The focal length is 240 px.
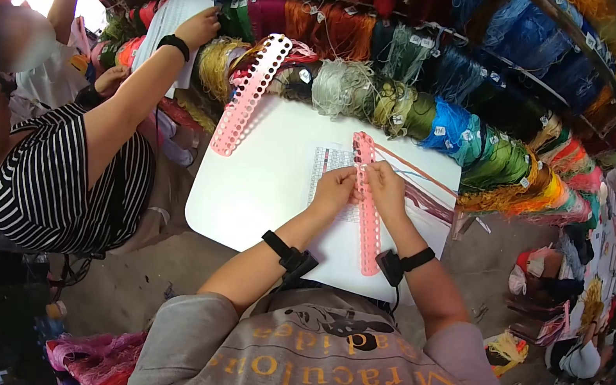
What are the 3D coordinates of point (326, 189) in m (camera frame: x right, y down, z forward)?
(0.031, -0.005, 0.410)

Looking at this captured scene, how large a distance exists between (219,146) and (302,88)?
8.78 inches

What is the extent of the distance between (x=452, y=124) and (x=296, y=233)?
0.373m

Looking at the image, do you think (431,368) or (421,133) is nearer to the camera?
(431,368)

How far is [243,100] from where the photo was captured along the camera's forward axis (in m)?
0.474

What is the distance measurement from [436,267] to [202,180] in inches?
20.41

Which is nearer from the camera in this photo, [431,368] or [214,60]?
[431,368]

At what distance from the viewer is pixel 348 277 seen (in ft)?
1.552

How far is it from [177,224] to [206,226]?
9.54 inches

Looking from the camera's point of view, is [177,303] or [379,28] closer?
[177,303]

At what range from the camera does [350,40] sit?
1.583ft

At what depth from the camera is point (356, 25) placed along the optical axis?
43.7 centimetres

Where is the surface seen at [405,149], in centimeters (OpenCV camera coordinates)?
(22.3, -9.8, 51.6)

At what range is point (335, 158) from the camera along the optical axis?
1.677 ft

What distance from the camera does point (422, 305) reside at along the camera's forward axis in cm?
36.1

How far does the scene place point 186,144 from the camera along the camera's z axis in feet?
4.524

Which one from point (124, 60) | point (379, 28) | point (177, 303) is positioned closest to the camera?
point (177, 303)

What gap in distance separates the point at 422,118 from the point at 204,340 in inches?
20.43

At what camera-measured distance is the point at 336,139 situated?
0.517m

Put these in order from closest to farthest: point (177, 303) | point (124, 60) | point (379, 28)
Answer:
point (177, 303), point (379, 28), point (124, 60)

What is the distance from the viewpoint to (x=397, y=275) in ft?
1.371

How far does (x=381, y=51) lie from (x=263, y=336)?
59.8 centimetres

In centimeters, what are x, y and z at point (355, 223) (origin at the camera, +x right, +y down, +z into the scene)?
(9.7, 6.5, 48.9)
